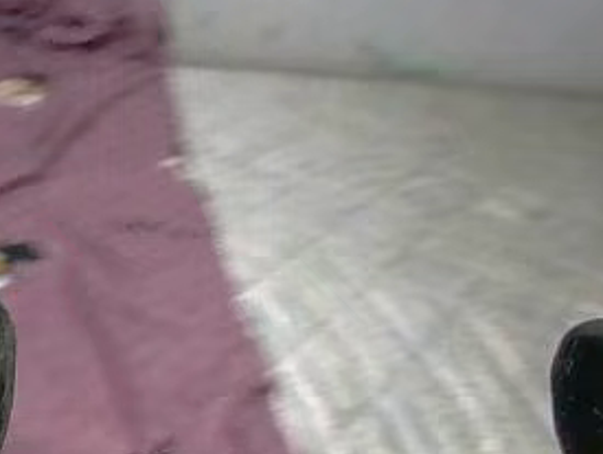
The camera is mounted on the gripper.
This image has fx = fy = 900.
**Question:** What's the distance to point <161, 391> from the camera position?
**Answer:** 70.2 centimeters

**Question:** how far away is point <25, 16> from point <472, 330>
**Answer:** 88.2 centimeters

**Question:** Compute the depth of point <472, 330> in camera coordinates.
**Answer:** 92.0 centimeters

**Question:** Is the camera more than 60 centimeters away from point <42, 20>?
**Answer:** yes

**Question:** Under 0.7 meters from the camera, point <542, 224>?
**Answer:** no

